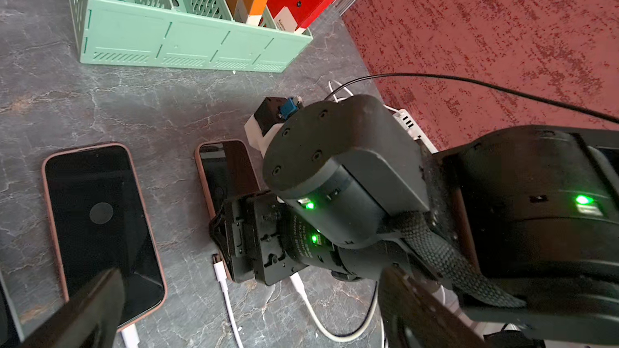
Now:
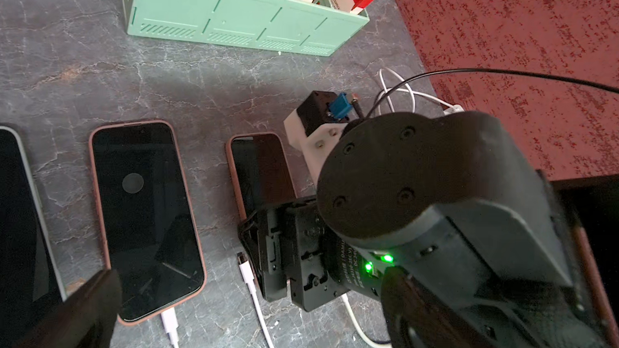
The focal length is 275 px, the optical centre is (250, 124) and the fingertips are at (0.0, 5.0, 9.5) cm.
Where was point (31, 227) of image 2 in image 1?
out of view
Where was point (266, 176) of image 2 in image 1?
[235, 178]
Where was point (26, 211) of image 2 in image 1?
out of view
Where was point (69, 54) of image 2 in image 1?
[20, 86]
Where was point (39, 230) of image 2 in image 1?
out of view
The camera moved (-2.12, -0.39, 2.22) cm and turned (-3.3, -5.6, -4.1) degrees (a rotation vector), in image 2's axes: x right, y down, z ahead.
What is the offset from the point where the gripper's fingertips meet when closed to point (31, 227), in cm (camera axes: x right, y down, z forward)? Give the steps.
In image 1: out of view, so can't triangulate
Depth ≈ 19.3 cm
Right of the camera ≈ -15.4 cm
Down from the camera ≈ 6.7 cm
Offset = (right, down, depth) − fingertips = (-15.4, 6.7, 19.3) − (0.0, 5.0, 9.5) = (-15.4, 1.7, 9.8) cm
Would the fingertips close on that exact spot? no
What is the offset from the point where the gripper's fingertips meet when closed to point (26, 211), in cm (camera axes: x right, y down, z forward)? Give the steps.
In image 1: out of view, so can't triangulate
Depth ≈ 19.5 cm
Right of the camera ≈ -15.9 cm
Down from the camera ≈ 5.8 cm
Offset = (right, down, depth) − fingertips = (-15.9, 5.8, 19.5) − (0.0, 5.0, 9.5) = (-15.9, 0.8, 10.0) cm
Would the fingertips close on that exact spot? no
